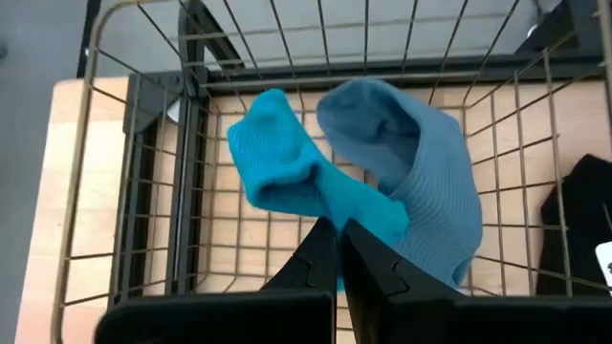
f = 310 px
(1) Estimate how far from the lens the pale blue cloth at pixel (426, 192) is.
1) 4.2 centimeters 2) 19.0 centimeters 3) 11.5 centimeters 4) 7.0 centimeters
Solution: 2)
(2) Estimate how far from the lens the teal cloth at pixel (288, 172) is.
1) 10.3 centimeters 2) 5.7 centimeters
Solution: 1)
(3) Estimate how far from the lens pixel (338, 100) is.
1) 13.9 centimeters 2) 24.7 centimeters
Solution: 2)
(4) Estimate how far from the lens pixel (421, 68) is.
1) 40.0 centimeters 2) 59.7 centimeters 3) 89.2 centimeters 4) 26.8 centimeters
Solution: 4)
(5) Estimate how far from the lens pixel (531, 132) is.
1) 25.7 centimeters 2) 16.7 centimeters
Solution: 1)
